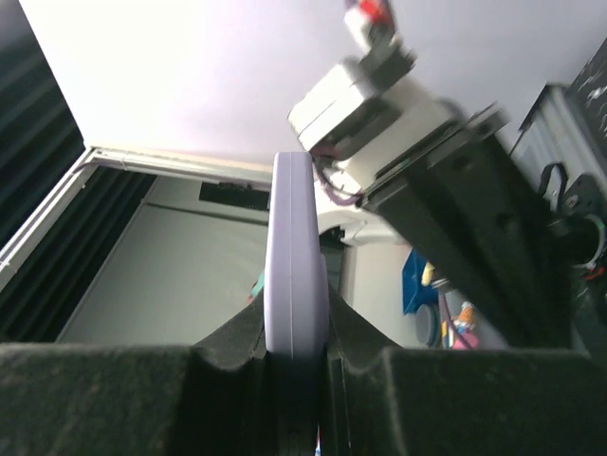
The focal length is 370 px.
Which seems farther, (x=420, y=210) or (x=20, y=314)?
(x=20, y=314)

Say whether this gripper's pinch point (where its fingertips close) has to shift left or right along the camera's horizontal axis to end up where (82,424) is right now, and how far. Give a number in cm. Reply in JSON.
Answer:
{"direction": "left", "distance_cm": 1.6}

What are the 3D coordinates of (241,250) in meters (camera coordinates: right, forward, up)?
(-0.551, 3.276, -0.162)

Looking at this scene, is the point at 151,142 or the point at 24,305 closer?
the point at 151,142

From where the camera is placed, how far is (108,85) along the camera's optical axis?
76.8 centimetres

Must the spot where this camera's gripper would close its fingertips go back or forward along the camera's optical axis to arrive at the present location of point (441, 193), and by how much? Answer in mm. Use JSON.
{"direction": "forward", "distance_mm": 31}

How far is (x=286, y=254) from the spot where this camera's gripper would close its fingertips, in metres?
0.066

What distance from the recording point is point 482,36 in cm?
57.7

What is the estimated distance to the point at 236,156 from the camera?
2.816 ft

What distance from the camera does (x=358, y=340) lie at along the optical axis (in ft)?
0.267

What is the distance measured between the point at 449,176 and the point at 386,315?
8.311 feet

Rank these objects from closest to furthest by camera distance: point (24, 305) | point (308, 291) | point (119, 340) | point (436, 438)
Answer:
point (436, 438) < point (308, 291) < point (24, 305) < point (119, 340)

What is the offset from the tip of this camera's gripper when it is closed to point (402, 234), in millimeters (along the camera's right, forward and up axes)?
(51, 37, 19)

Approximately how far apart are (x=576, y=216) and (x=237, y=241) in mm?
3003

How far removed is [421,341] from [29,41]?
2896 mm

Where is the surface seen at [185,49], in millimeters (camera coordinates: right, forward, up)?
(-218, 679, 334)

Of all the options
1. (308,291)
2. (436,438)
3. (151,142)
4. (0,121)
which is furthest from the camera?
(0,121)

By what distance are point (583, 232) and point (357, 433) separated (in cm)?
51.3

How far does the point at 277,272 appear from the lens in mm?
82

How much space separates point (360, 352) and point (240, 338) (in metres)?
0.027

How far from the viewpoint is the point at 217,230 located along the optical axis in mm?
3402

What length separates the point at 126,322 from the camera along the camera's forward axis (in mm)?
2868

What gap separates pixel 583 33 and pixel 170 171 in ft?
2.677

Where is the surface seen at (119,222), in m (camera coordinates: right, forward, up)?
(-1.651, 3.300, 0.081)

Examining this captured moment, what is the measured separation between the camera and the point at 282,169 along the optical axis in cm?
10.9

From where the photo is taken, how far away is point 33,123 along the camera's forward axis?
2188 millimetres

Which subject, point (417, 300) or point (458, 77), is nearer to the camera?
point (458, 77)
